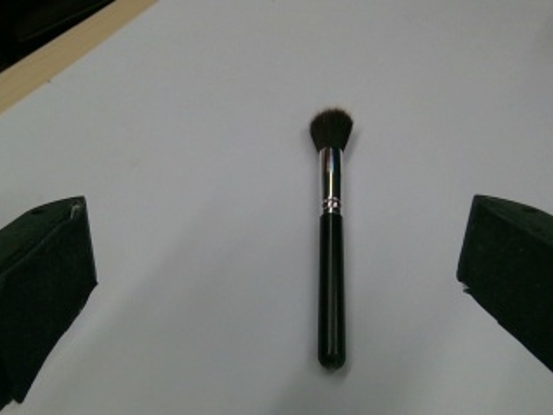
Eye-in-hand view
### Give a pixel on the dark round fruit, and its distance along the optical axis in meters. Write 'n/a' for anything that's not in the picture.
n/a

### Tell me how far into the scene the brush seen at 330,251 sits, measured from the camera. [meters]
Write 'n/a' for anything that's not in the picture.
about 0.181m

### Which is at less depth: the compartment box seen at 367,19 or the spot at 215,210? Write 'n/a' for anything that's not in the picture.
n/a

